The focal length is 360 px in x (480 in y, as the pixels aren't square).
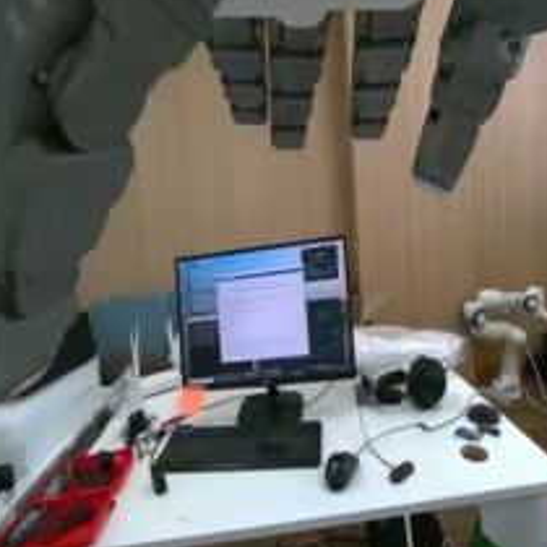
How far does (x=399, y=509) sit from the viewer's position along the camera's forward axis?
74.0 cm

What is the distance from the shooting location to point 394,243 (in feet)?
8.455

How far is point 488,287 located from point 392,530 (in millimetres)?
2242

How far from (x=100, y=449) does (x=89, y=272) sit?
2.097m

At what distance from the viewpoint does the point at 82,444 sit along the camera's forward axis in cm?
117.5

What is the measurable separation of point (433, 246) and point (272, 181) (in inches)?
49.69

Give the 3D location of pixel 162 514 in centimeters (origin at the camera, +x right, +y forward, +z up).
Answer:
(-24.7, 80.0, -40.6)

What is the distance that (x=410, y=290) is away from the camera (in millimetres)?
2608

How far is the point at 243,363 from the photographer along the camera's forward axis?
1.110 metres

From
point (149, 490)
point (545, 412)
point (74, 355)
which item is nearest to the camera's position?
point (149, 490)

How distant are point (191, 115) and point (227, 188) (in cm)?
50.7

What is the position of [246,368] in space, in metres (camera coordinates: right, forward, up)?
(-0.084, 1.108, -0.221)

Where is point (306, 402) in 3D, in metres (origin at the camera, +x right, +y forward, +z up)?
(0.105, 1.154, -0.314)

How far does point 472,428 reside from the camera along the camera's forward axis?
923mm

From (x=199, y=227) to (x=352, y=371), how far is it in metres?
2.031

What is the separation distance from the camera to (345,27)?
2.658 metres

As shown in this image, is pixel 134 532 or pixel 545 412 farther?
pixel 545 412

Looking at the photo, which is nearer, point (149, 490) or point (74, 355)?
point (149, 490)

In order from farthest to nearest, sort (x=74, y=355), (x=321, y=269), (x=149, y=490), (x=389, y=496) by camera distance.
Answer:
(x=74, y=355) > (x=321, y=269) > (x=149, y=490) > (x=389, y=496)

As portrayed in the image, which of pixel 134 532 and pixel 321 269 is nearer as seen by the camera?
pixel 134 532

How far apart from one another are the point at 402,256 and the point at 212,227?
1461mm

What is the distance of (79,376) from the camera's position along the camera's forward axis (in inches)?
49.21

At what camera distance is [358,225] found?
256.6 centimetres
